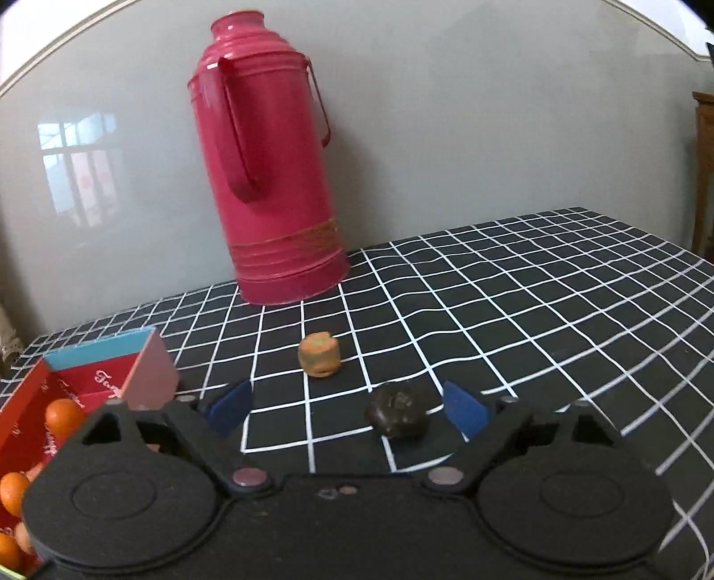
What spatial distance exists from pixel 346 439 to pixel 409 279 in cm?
21.9

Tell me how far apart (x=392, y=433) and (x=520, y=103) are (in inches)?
22.36

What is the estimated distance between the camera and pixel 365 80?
0.409 metres

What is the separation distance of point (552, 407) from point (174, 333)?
392mm

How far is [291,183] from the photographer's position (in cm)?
32.8

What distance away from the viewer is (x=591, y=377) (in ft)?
0.613

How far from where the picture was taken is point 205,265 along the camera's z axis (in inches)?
19.11

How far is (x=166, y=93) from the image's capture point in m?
0.366

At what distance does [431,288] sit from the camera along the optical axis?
0.347 meters

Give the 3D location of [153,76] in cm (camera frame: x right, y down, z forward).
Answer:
(-29.9, -34.4, 34.8)

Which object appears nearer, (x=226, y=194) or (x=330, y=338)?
(x=330, y=338)

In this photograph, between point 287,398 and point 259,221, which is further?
point 259,221

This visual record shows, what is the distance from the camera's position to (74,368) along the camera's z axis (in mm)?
248

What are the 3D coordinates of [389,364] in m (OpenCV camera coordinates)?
(0.030, 0.047, 0.251)

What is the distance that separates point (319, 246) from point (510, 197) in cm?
36.7

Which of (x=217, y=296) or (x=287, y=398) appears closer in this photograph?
(x=287, y=398)

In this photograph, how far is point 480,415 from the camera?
0.103 m

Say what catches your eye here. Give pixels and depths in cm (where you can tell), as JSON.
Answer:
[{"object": "red box", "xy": [26, 401]}, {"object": "tall red thermos", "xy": [272, 169], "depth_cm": 31.1}, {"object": "dull orange-green fruit", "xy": [319, 354], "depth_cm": 24.6}, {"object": "checked tablecloth", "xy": [512, 304], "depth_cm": 29.1}]
